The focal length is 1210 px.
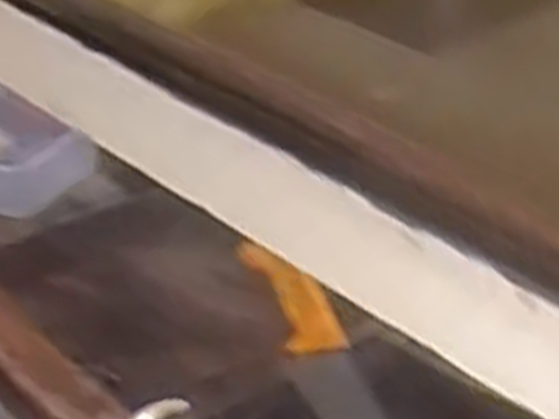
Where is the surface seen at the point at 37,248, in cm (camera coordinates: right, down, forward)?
(-21.8, 3.5, 109.8)

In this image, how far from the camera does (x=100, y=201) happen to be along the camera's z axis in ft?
3.83

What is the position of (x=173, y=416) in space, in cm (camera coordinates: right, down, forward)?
(-7.6, 14.9, 87.9)

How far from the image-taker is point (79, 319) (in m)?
1.01

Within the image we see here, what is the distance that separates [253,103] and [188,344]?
0.74 metres

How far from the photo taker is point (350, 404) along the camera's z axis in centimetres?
92.7

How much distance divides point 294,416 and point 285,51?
65.9 centimetres

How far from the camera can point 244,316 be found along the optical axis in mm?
1009

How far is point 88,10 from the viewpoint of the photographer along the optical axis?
0.29 meters

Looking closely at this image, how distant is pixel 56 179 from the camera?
116.4cm

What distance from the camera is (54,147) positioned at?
45.69 inches

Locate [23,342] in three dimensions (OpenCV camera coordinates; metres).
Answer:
(-0.205, 0.107, 0.978)

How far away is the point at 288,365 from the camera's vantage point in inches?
37.22

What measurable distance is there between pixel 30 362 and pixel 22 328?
0.189 feet

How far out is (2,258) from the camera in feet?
3.56
